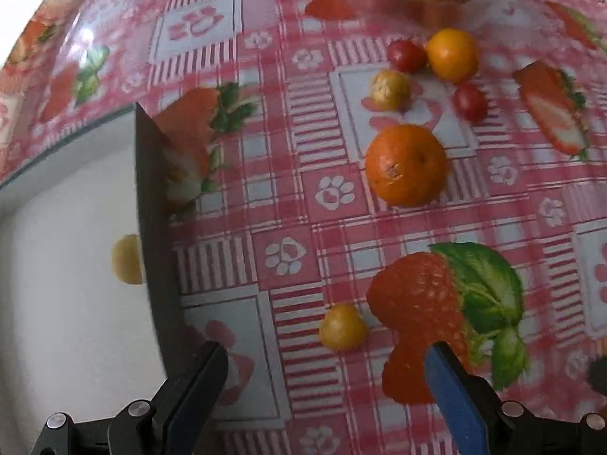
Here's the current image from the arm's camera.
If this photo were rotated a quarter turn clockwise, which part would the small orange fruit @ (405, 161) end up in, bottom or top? bottom
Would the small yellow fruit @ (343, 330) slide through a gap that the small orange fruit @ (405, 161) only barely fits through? yes
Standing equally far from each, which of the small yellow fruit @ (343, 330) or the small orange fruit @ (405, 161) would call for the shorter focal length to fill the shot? the small orange fruit
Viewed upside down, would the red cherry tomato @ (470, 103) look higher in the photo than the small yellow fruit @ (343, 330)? no
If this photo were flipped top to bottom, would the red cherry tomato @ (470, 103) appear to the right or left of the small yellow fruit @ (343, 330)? right
